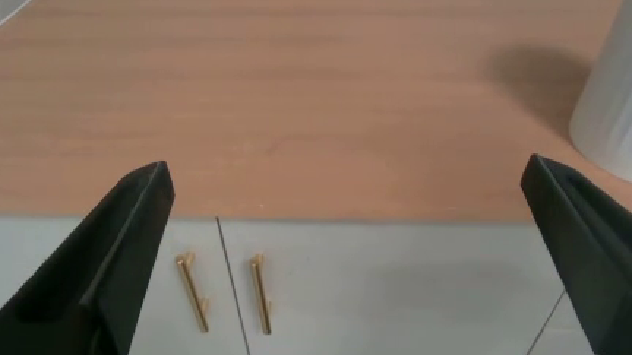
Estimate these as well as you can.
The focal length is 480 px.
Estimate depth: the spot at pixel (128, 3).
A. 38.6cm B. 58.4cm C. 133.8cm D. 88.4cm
D. 88.4cm

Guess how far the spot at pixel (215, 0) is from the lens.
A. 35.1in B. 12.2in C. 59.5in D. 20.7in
A. 35.1in

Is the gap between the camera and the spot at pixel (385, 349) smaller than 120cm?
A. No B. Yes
B. Yes

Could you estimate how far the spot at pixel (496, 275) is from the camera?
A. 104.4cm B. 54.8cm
B. 54.8cm

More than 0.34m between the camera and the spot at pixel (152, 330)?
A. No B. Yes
B. Yes

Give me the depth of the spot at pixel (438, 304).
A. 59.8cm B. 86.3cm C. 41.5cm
A. 59.8cm

